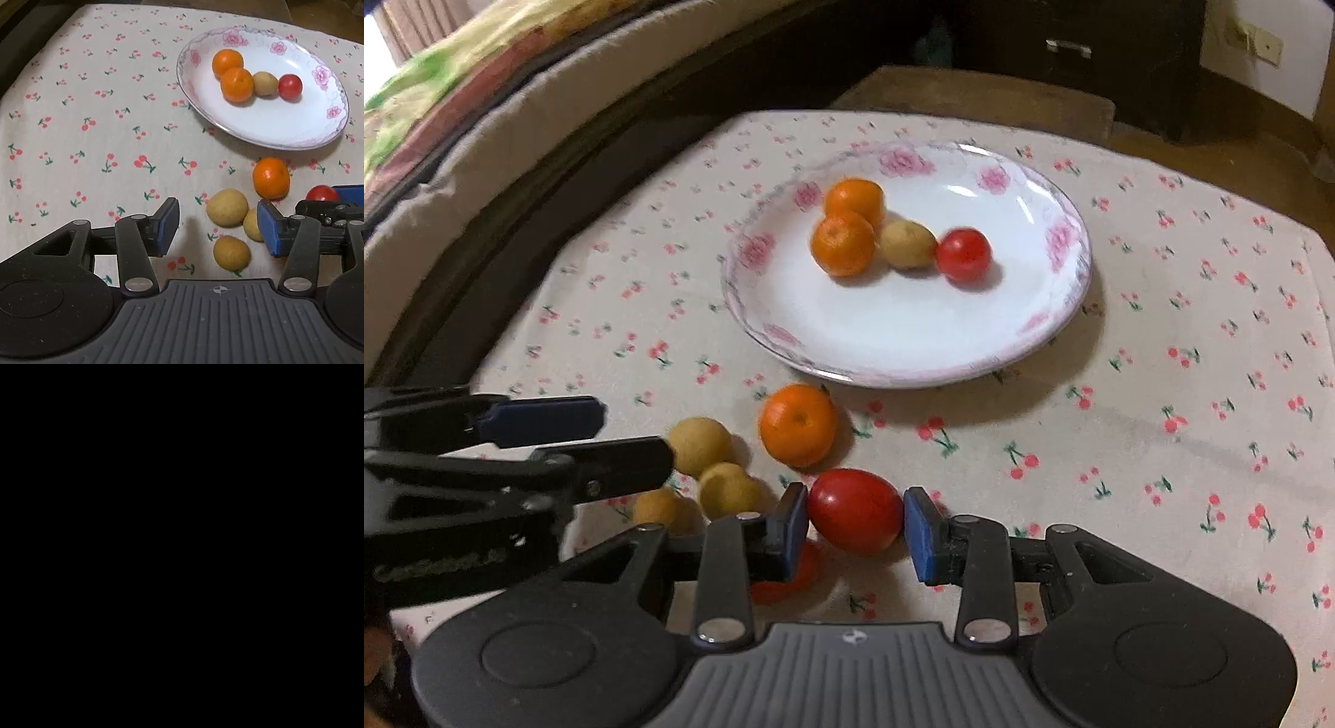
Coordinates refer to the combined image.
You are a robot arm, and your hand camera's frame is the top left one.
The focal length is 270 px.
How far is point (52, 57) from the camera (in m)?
0.27
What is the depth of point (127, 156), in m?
0.22
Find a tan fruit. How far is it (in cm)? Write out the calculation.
Position in the image: (264, 83)
Endpoints: (264, 71), (266, 97)
Size in the image = √((266 - 264)² + (97 - 71)²) = 26 px
True size ≈ 2.7 cm
Distance = focal length · true size / size in the image = 270 · 2.7 / 26 = 28.0 cm
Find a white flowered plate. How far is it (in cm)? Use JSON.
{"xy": [257, 130], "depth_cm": 25.9}
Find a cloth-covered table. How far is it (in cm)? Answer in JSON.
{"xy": [77, 123], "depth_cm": 22.7}
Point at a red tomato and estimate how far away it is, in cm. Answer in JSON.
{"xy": [290, 87], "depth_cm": 27.8}
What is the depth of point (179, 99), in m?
0.27
